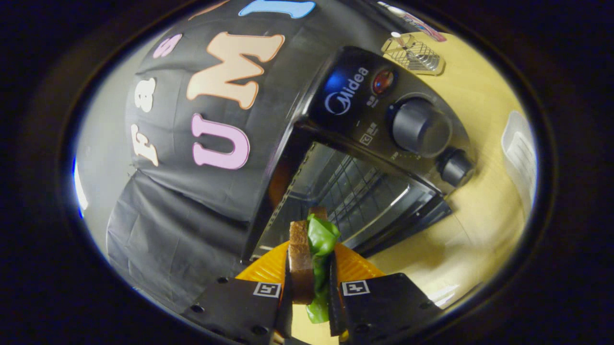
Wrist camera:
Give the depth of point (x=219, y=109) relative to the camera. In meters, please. About 0.477 m
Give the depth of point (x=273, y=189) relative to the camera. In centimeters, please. About 9.6 cm
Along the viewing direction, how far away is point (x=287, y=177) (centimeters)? About 9.0 cm
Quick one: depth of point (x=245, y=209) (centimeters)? About 84.5 cm
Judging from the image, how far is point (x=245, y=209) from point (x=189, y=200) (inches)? About 14.7 in
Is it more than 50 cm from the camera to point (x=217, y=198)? Yes
